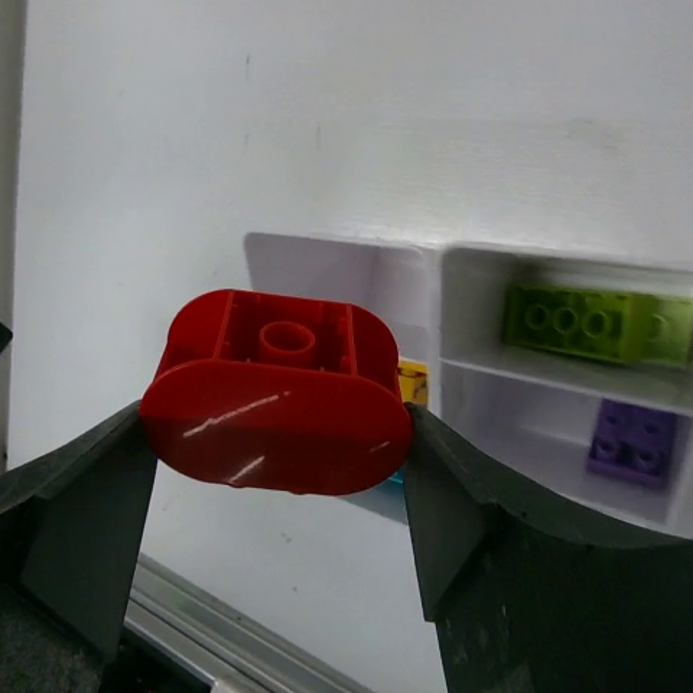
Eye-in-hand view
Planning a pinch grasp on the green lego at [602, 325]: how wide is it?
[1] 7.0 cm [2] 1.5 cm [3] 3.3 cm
3
